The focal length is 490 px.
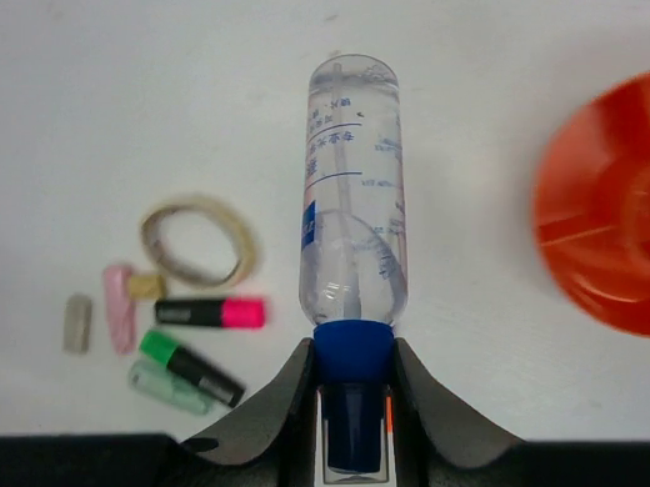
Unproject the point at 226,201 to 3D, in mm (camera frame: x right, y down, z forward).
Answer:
(-84, -35, 433)

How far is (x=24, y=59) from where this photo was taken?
47.9 centimetres

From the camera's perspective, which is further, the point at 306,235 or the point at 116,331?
the point at 116,331

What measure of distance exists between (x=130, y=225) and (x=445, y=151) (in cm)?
28.9

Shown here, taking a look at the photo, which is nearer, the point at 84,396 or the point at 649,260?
the point at 649,260

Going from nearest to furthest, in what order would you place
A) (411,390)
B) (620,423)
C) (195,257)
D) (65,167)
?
(411,390), (620,423), (195,257), (65,167)

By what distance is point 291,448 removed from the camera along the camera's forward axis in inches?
3.17

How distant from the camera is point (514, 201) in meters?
0.36

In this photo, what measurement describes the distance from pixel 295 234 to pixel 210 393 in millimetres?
166

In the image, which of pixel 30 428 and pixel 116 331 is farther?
pixel 30 428

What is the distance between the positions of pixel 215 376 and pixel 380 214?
1.141 ft

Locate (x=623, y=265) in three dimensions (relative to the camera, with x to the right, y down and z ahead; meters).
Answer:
(0.177, 0.013, 0.278)

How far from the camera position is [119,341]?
1.558 ft

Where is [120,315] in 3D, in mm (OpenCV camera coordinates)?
(-190, 68, 469)

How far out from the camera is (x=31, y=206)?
49.5 cm

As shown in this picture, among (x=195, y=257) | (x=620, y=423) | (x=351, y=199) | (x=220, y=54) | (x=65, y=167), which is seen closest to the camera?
(x=351, y=199)

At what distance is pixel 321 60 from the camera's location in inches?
15.58

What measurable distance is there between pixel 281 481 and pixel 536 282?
1.110 ft

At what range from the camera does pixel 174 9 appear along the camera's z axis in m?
0.43

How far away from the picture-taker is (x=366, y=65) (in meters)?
0.16

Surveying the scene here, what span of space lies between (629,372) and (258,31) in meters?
0.40

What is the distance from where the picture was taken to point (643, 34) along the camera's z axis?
0.33 metres

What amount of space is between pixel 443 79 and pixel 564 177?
123 mm
